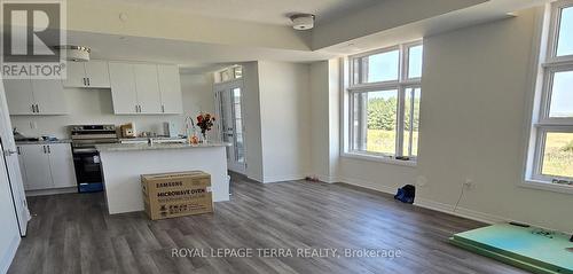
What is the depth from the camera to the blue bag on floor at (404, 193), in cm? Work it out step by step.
Opposite edges: (394, 195), (415, 195)
Actual size across the line of sight ≈ 30.4 cm
Size in pixels = 415 − 394 = 21 px
Focal length ≈ 300 px
Distance from the camera = focal length × actual size ÷ size in pixels = 300 × 30.4 ÷ 21 = 434.3 cm
